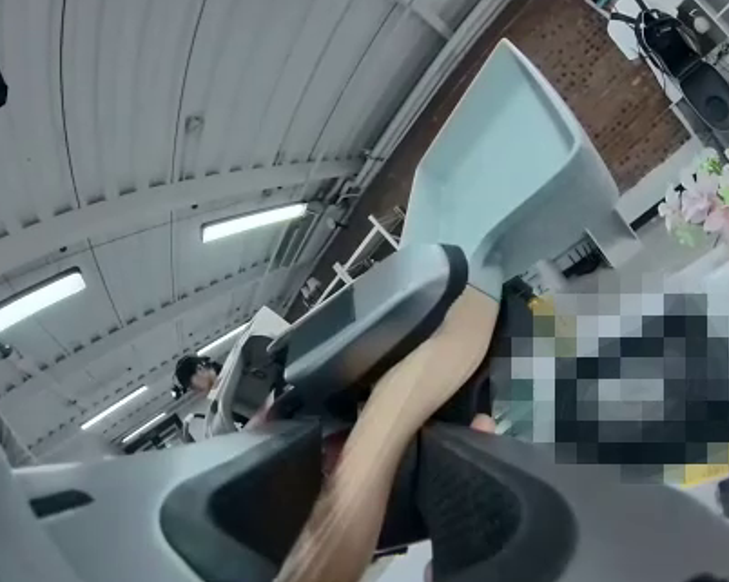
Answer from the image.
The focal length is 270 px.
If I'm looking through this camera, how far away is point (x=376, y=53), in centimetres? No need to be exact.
218 centimetres
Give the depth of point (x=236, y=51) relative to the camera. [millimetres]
1397 millimetres
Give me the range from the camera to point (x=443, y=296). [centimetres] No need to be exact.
8 centimetres
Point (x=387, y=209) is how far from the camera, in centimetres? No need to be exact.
380 centimetres
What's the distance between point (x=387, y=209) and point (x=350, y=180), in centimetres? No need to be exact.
65 centimetres
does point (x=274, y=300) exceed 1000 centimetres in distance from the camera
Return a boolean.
False
